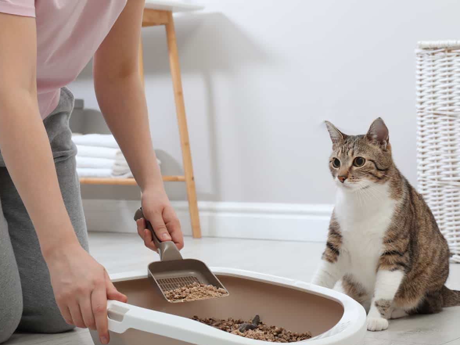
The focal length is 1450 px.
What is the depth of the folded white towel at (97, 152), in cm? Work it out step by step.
Edge pixels: (77, 150), (122, 154)
Actual size ~ 12.7 cm
Size in the image = sqrt((122 - 77)**2 + (154 - 150)**2) = 45 px
Distance from the camera = focal length * actual size / size in the image = 1450 * 12.7 / 45 = 409.2 cm
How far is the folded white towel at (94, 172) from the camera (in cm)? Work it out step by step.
Edge pixels: (76, 172), (112, 173)
Actual size ~ 9.9 cm
Size in the image = sqrt((112 - 76)**2 + (173 - 172)**2) = 36 px
Distance from the camera = focal length * actual size / size in the image = 1450 * 9.9 / 36 = 398.8 cm
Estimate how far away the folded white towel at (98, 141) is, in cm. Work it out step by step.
Edge pixels: (72, 138), (116, 142)
Actual size ~ 12.6 cm
Size in the image = sqrt((116 - 72)**2 + (142 - 138)**2) = 44 px
Distance from the camera = focal length * actual size / size in the image = 1450 * 12.6 / 44 = 415.2 cm
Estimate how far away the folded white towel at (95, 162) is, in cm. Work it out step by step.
Edge pixels: (76, 161), (114, 165)
Actual size ~ 10.8 cm
Size in the image = sqrt((114 - 76)**2 + (165 - 161)**2) = 38 px
Distance from the camera = focal length * actual size / size in the image = 1450 * 10.8 / 38 = 412.1 cm
